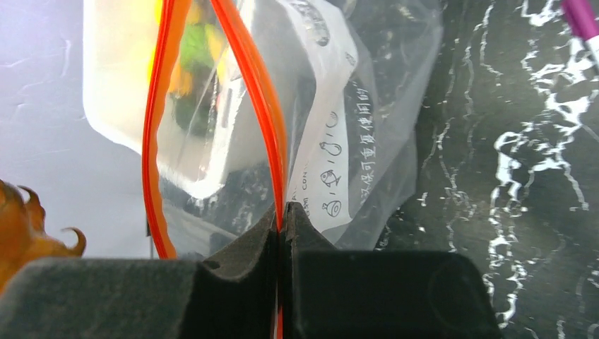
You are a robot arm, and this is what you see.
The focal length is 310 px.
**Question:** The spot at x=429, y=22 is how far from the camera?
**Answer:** 31.3 centimeters

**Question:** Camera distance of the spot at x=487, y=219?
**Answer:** 30.6 centimeters

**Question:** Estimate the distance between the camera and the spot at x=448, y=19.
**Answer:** 30.1 centimeters

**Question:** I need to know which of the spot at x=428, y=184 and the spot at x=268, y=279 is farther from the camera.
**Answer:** The spot at x=428, y=184

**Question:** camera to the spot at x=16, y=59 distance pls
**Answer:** 44.3 centimeters

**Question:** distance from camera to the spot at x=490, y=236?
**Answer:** 30.6 centimeters

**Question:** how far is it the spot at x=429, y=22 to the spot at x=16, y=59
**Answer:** 56.2 centimeters

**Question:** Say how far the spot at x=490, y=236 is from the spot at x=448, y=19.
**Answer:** 22.2 centimeters

